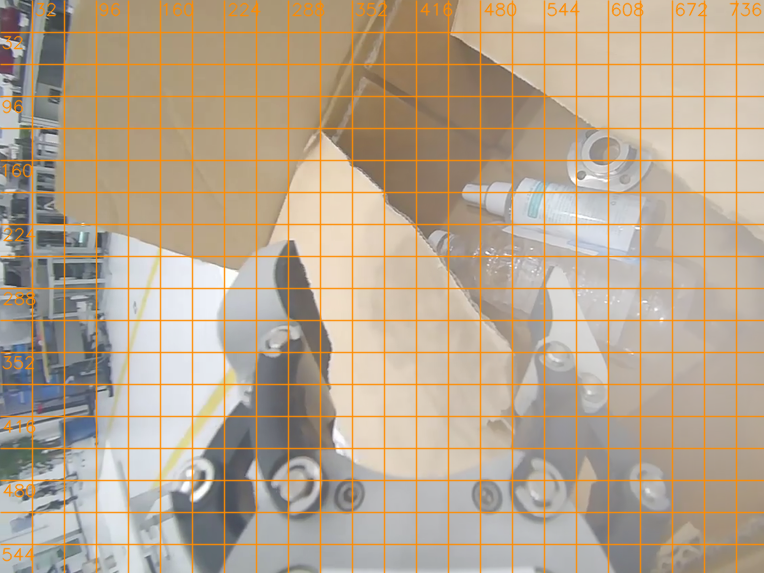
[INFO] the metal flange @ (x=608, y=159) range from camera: 9 in
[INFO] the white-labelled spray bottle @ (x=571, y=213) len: 6 in
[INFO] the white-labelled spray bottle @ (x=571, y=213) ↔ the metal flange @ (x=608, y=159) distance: 2 in
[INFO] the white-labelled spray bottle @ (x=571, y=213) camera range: 9 in
